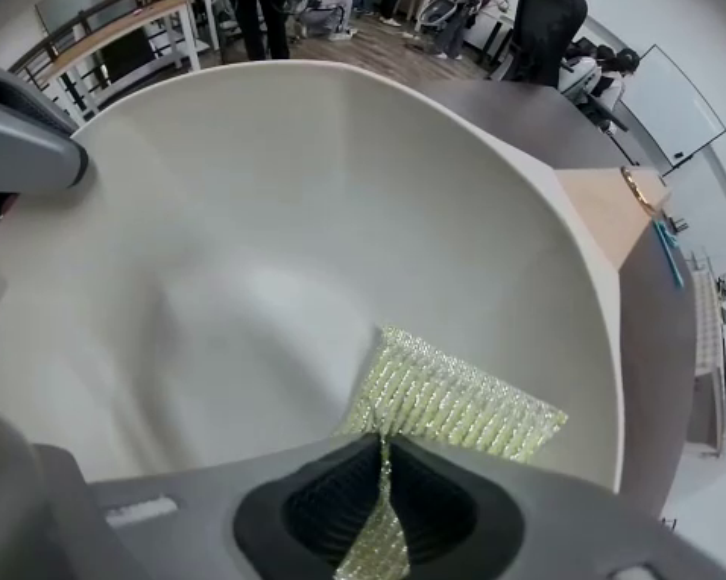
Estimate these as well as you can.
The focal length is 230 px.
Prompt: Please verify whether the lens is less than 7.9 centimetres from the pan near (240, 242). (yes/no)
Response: no

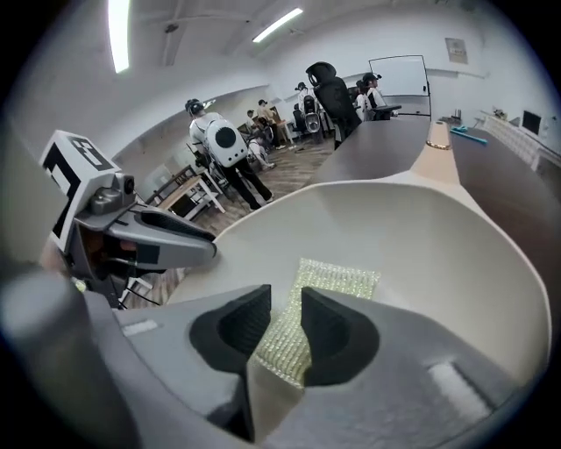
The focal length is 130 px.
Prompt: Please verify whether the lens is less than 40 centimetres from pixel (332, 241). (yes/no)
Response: yes

